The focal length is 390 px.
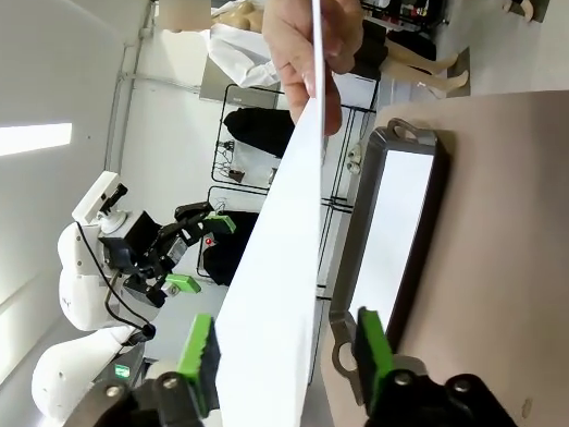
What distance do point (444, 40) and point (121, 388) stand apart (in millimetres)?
2802

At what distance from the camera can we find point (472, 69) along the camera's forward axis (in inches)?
75.81

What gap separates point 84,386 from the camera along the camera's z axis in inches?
24.89

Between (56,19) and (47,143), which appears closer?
(56,19)

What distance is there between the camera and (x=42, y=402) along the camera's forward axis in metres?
0.64

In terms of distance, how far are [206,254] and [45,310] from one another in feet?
6.81

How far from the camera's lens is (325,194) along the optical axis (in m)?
4.59

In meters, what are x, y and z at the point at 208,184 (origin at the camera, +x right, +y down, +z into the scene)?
(-0.870, -0.329, 4.432)

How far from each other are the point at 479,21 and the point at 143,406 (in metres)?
2.41

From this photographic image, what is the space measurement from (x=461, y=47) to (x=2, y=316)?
3591mm

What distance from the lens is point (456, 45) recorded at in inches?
85.00

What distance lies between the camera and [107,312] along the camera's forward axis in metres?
0.54

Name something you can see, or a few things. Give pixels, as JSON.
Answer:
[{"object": "sheet", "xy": [271, 307]}]

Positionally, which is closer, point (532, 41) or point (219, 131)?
point (532, 41)

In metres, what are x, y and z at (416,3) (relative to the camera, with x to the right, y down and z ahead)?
(0.956, -1.516, 2.463)

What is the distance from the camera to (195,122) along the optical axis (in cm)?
432.6

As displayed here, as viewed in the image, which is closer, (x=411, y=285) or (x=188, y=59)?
(x=411, y=285)

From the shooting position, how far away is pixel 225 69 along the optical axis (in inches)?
77.04
